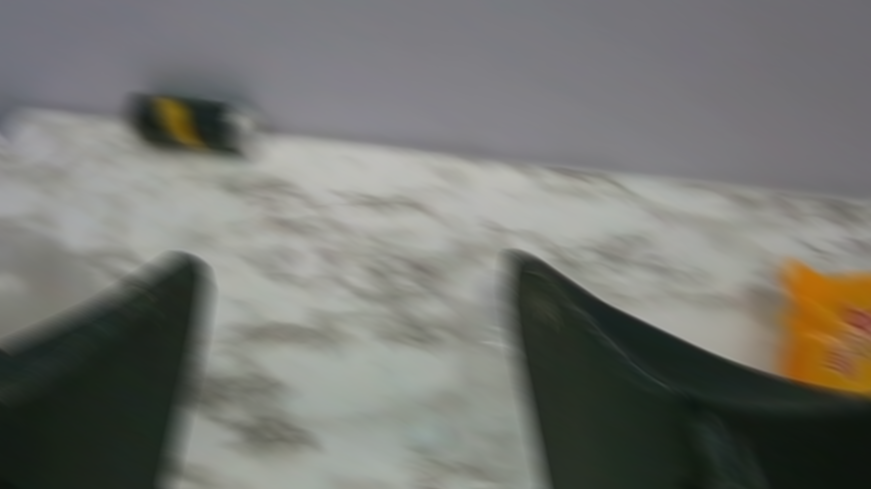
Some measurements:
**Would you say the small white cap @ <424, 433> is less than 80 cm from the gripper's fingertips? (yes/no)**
yes

